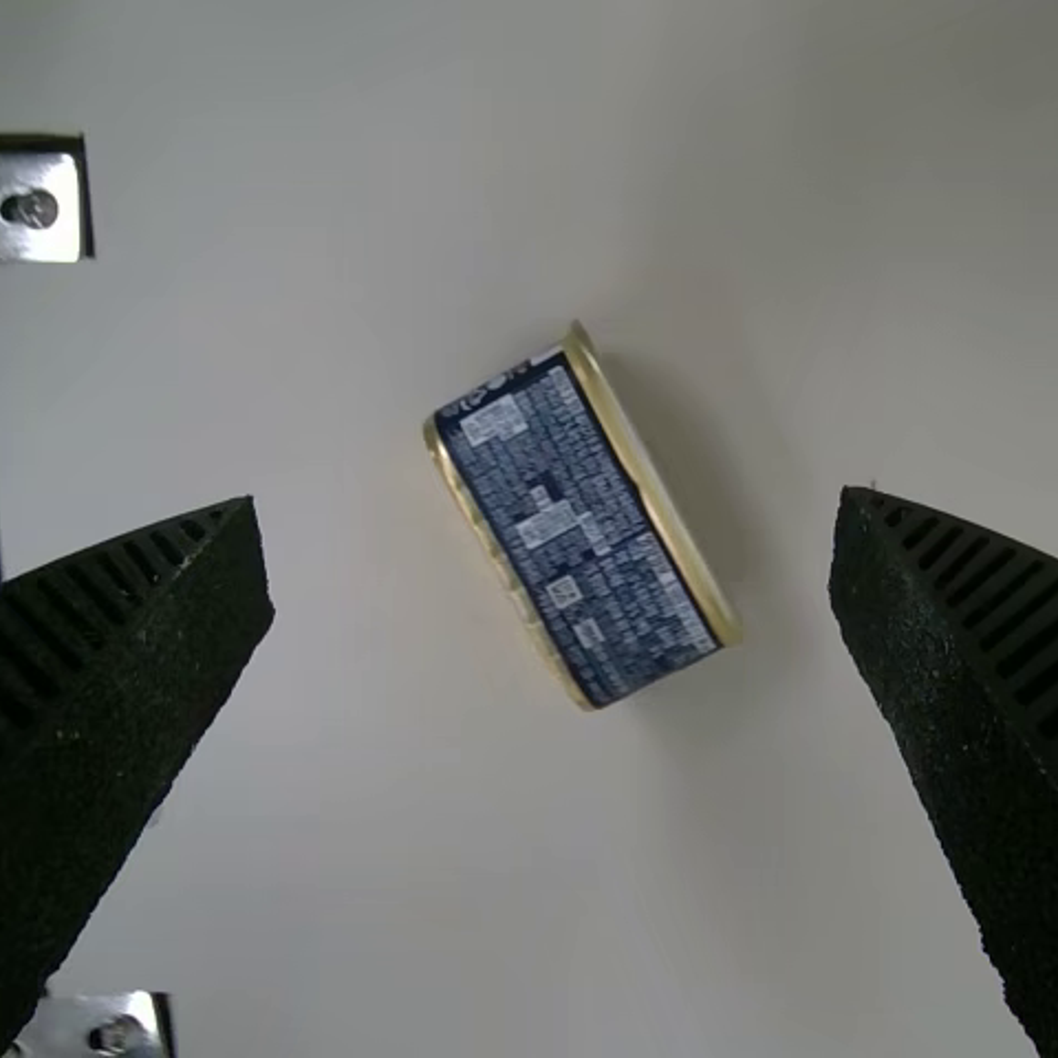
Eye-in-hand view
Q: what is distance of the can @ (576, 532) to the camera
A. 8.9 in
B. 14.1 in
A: A
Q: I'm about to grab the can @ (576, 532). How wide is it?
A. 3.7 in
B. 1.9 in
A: B
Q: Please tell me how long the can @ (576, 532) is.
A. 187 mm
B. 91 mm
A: B
